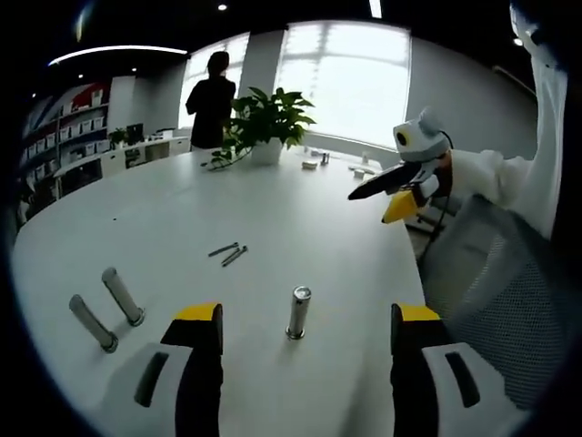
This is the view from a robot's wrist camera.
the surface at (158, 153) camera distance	98.5 inches.
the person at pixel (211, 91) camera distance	43.8 inches.
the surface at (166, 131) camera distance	106.0 inches.
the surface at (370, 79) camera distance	70.1 inches.
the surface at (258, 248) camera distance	11.2 inches.
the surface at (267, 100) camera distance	27.7 inches.
